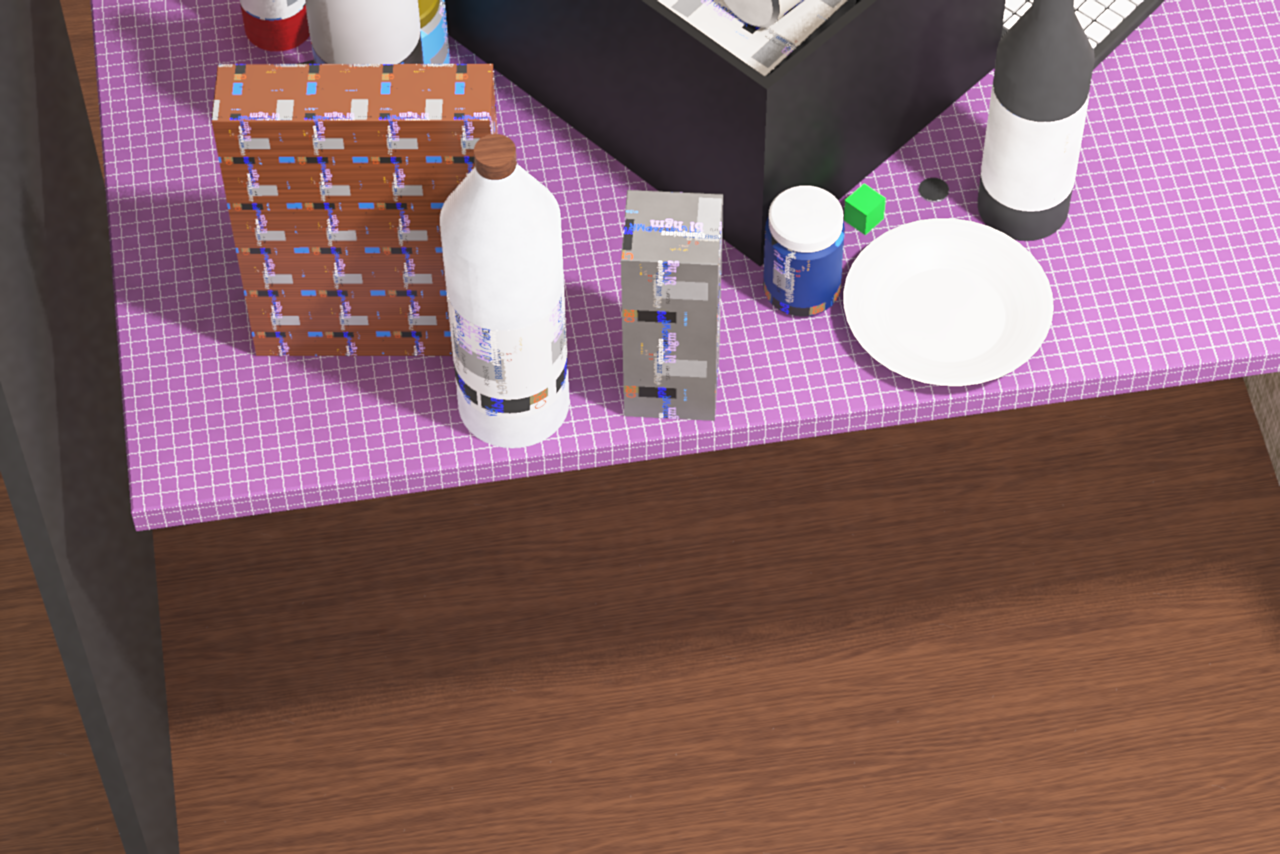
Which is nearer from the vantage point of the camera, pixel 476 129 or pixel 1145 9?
pixel 476 129

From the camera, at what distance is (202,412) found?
2.41 metres

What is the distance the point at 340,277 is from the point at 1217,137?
758mm

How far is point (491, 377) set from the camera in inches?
90.98

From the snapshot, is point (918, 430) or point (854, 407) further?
point (918, 430)

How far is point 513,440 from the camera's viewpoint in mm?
2378

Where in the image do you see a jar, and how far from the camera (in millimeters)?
[803, 251], 2383 millimeters

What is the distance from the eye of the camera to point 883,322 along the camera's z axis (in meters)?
2.44

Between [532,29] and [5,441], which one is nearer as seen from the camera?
[5,441]

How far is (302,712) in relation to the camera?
126.73 inches

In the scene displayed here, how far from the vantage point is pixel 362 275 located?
2350mm

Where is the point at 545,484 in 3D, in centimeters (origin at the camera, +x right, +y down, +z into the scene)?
(-10.5, 6.4, 338.1)

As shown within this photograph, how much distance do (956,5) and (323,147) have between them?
0.56 meters

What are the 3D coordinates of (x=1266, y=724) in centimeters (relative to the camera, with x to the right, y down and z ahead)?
(66.0, 31.3, 320.0)

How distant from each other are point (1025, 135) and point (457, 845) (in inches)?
43.50

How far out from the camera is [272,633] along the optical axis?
3.27 meters

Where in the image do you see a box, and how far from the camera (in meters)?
(671, 304), 2.276 meters

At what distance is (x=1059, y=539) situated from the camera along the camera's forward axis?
3334mm

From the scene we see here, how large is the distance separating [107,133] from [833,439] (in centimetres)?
110.4
